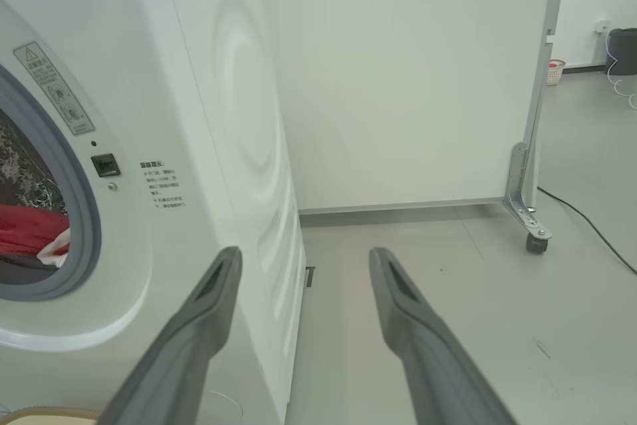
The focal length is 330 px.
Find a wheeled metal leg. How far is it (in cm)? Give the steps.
Location: (539, 235)
Opposite edges: (511, 158), (535, 252)
Size in the image = sqrt((535 - 511)^2 + (252 - 158)^2) = 97 px
Actual size: about 24.1 cm
Depth = focal length * actual size / size in the image = 330 * 24.1 / 97 = 82.0 cm
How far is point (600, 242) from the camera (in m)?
0.773
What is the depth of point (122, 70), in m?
0.231
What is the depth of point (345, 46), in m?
0.711
